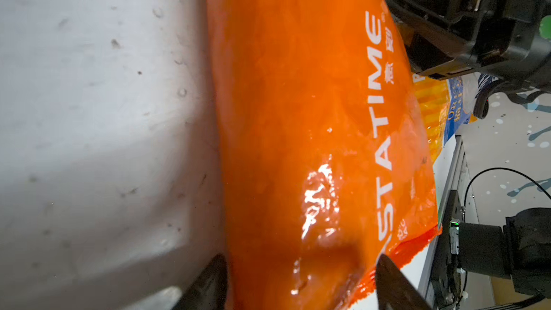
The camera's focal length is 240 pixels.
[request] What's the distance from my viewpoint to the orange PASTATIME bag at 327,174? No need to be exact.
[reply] 0.08 m
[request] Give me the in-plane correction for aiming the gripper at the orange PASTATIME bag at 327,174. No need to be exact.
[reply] right by 0.01 m, then up by 0.04 m
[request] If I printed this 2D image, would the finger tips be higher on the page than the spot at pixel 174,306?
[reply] yes
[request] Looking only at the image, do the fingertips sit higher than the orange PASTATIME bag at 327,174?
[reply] no
